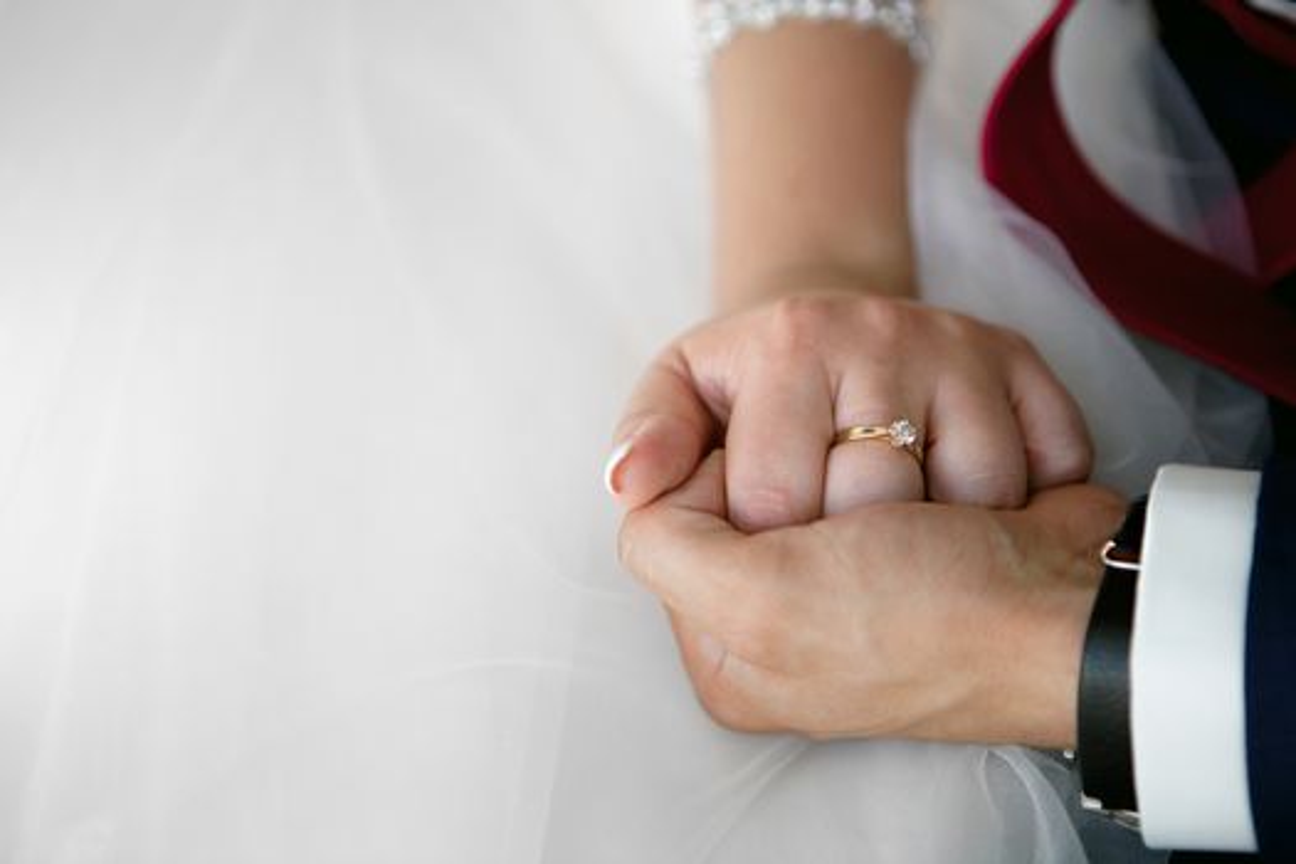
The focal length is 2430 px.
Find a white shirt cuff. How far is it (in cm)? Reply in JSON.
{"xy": [1196, 662], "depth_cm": 50.3}
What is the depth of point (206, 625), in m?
0.54
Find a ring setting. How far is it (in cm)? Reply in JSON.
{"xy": [887, 435], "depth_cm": 55.8}
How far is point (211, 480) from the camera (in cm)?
55.7
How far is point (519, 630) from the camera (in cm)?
54.6
